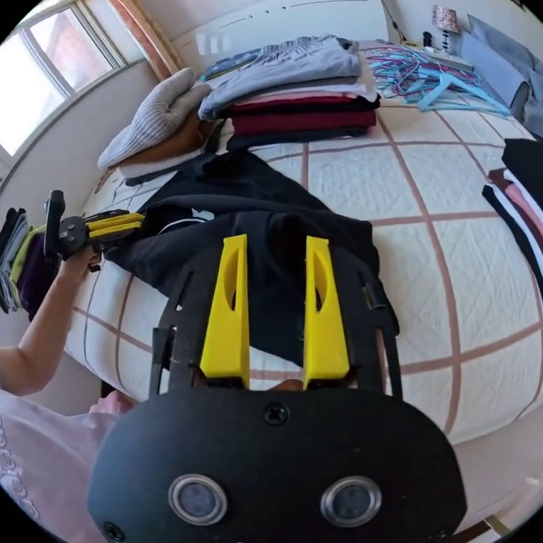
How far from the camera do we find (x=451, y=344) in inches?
6.21

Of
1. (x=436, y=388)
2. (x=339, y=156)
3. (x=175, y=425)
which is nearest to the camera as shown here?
(x=175, y=425)

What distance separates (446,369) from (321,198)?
0.924 ft

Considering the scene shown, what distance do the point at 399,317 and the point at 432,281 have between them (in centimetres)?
6.2

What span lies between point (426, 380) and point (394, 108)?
56.8 cm

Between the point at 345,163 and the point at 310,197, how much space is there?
0.10 metres

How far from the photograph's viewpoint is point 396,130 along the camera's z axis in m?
0.30

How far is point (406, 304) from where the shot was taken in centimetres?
19.3

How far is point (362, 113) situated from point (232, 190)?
0.902ft

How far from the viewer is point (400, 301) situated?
19.7cm

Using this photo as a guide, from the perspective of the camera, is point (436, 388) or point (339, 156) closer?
point (436, 388)

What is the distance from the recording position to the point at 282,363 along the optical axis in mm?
213

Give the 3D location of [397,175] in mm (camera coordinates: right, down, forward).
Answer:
(202, -154, 260)

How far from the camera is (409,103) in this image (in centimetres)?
32.7

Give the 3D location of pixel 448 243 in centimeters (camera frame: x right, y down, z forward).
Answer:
(23.0, -3.5, 19.7)

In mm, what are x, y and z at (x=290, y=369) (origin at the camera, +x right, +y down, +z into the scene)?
(20, 109, 207)

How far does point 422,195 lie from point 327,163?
167mm

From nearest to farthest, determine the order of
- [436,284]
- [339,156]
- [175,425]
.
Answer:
1. [175,425]
2. [436,284]
3. [339,156]

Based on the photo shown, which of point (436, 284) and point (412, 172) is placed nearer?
point (436, 284)

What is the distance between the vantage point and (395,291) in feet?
0.66

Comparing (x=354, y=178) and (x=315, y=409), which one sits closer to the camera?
(x=315, y=409)

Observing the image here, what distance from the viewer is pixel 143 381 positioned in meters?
0.27

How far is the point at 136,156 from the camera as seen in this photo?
1.355ft
